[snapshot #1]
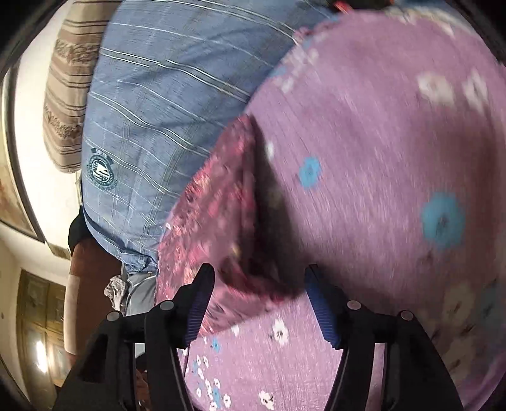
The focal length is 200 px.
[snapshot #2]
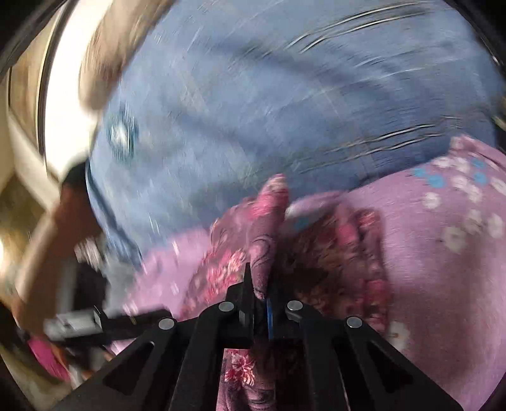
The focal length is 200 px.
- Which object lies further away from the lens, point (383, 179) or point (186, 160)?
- point (186, 160)
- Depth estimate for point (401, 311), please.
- ~10.6 centimetres
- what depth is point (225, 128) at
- ~21.6 centimetres
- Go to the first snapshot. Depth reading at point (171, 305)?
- ~7.2 centimetres
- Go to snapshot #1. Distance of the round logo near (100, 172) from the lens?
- ~44.7 centimetres
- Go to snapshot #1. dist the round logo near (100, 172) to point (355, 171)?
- ~64.3 centimetres
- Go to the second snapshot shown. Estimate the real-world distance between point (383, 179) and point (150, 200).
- ~41.9 centimetres
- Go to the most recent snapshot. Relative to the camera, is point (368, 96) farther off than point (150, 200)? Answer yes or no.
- no
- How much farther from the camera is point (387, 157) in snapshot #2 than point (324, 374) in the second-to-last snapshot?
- 7.7 centimetres
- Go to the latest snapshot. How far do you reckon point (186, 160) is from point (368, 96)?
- ~25.4 centimetres
